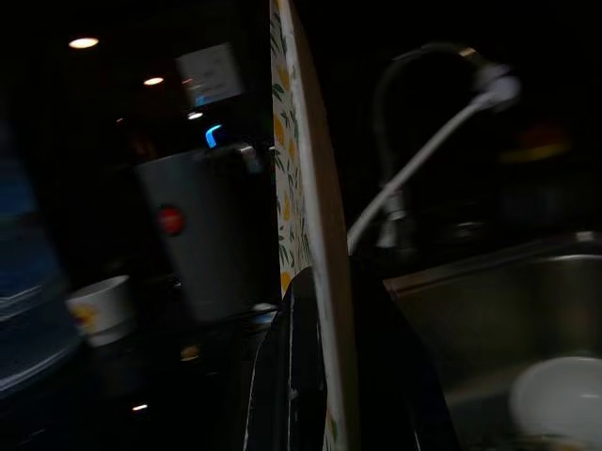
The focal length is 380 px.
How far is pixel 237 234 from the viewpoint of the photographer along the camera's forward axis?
0.54 meters

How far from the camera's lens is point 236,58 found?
59.9 cm

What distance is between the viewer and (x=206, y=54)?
0.60 meters

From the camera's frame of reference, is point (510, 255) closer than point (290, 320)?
No

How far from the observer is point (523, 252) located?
0.56 metres

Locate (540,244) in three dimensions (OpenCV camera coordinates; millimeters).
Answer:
(355, 37, 561)

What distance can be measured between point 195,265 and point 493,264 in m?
0.43

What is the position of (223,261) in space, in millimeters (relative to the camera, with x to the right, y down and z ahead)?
(-109, 57, 524)

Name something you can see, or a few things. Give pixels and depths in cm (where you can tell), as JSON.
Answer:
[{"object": "plate", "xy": [304, 188]}, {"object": "white bowl", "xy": [560, 398], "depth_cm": 46.0}]

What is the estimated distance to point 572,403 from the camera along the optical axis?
0.45m

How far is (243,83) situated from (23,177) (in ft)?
1.21

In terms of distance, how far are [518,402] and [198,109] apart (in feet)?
2.03

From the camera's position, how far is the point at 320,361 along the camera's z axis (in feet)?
0.21

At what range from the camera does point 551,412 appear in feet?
1.49

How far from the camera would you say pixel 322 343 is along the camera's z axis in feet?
0.21

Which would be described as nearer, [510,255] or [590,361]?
[590,361]

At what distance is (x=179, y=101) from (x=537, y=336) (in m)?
0.65

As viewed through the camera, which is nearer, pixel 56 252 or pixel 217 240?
pixel 217 240
